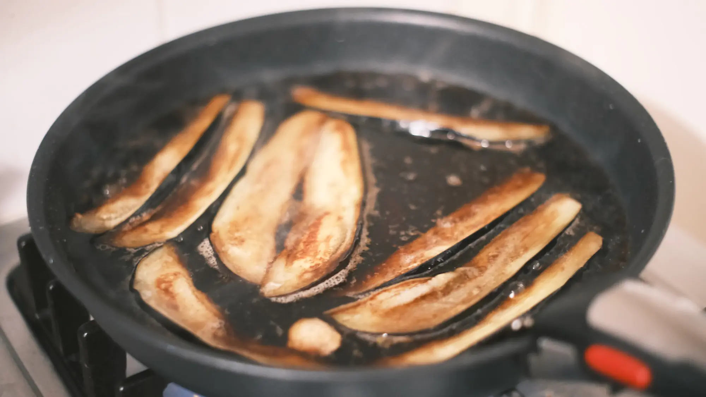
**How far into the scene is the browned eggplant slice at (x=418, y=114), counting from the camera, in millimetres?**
Close to 488 mm.

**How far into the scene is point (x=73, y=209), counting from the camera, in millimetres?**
Close to 423 mm.

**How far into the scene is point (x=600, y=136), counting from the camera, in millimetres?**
Close to 462 mm.

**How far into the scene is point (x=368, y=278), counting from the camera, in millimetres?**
Close to 402 mm.

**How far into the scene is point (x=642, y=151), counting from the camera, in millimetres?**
Close to 431 mm.

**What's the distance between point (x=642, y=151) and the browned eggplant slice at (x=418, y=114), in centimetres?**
11.5 cm

